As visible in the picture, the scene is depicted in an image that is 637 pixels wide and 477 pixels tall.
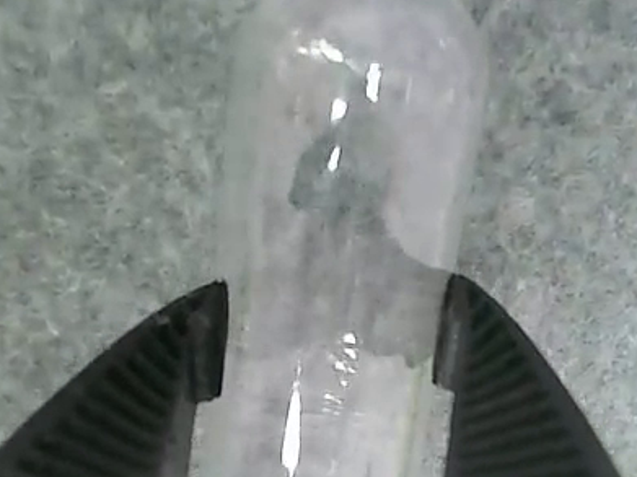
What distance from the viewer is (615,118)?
0.484 ft

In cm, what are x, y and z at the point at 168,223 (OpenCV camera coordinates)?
(-3.0, -0.3, 14.5)

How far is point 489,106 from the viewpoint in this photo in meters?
0.14

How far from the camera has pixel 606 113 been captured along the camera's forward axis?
0.15m

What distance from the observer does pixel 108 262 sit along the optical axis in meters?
0.15

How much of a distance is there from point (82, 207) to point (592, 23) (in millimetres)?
103

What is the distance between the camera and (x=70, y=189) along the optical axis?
0.454ft

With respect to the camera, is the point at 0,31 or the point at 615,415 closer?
the point at 0,31

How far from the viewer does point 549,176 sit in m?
0.15

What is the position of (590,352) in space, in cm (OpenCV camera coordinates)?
(6.2, 2.6, 17.1)

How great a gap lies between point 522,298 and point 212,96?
0.08 metres

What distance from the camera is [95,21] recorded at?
0.414 ft

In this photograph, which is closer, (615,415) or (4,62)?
(4,62)

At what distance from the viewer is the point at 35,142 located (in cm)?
13.3

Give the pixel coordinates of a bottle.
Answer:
(349, 176)

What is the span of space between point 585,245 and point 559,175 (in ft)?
0.06
